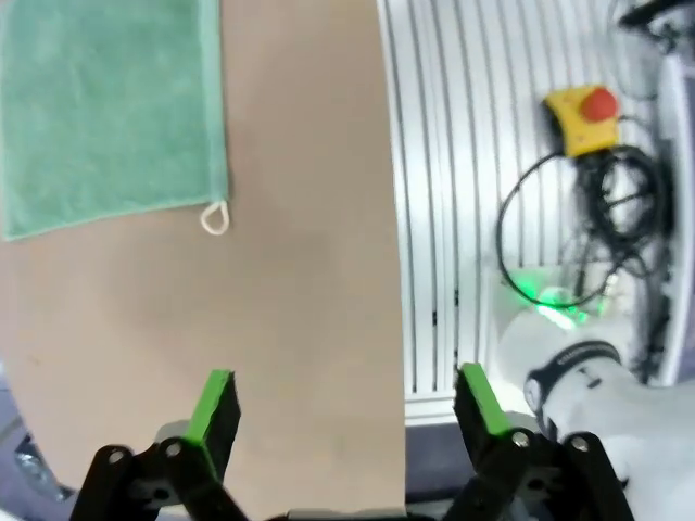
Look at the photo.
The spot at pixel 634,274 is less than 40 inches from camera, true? Yes.
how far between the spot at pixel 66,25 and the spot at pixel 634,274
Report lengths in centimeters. Around 79.9 centimeters.
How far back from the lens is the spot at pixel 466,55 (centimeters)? Approximately 42.9 centimeters.
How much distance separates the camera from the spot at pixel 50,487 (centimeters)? 112.8 centimeters from the camera.
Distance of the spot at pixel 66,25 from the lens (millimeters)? Around 303 millimeters.
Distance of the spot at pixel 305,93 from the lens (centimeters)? Approximately 32.3 centimeters.
